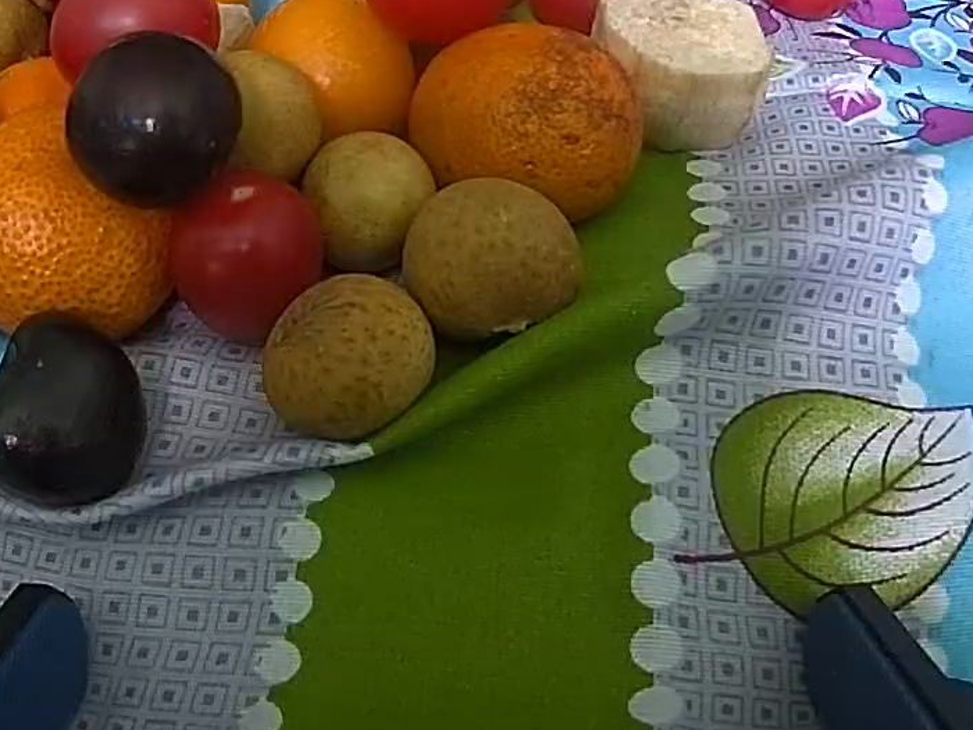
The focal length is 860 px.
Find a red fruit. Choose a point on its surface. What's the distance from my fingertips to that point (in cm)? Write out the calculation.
Where the fingertips would meet: at (458, 587), depth ≈ 12.9 cm
Red fruit: at (248, 238), depth ≈ 12.1 cm
Ahead = object depth - fingertip depth = 12.1 - 12.9 = -0.8 cm
Right of the fingertips ≈ -3.1 cm
Down from the fingertips ≈ -5.3 cm
Straight-line distance = sqrt(ahead^2 + right^2 + down^2) = sqrt((-0.8)^2 + (-3.1)^2 + (-5.3)^2) = 6.2 cm
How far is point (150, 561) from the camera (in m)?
0.109
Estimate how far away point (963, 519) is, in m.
0.108
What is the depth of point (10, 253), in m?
0.117
